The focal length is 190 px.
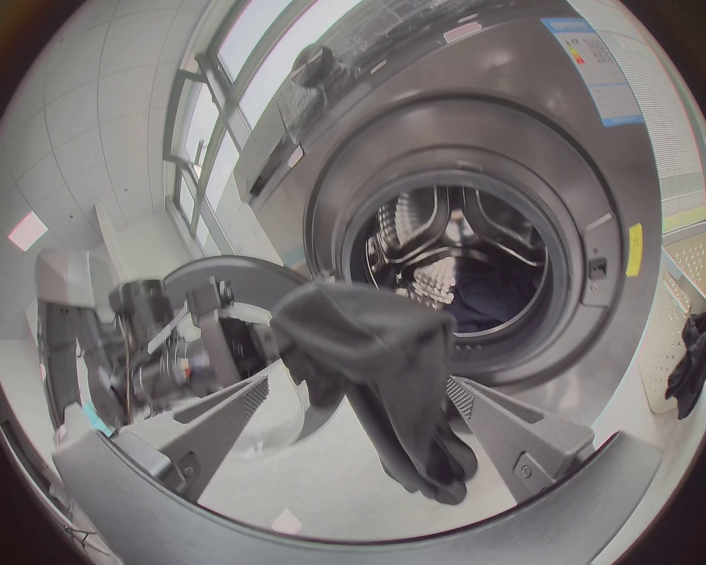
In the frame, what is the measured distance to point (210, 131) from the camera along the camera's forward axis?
4.271ft

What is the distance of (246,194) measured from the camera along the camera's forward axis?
32.2cm

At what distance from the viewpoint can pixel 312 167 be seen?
0.23m

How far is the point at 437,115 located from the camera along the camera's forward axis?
5.20 inches

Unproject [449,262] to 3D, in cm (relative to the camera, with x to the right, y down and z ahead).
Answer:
(26.5, -5.4, 49.1)

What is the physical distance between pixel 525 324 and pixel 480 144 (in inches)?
10.43

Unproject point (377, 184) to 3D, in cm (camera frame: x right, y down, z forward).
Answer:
(2.8, -11.3, 20.5)

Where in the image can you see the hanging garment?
[368,354]

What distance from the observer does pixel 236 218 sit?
1.85 metres

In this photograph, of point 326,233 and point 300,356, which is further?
point 326,233

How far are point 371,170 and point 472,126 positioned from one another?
0.381ft

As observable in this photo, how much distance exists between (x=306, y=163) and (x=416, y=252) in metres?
0.40

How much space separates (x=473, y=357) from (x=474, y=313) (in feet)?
0.36

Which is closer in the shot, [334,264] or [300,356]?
[300,356]

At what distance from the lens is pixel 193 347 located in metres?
0.12

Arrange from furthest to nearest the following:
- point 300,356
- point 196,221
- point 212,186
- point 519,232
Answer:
point 196,221 > point 212,186 > point 519,232 > point 300,356

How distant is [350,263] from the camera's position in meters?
0.30

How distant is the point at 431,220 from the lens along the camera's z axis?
45.0cm
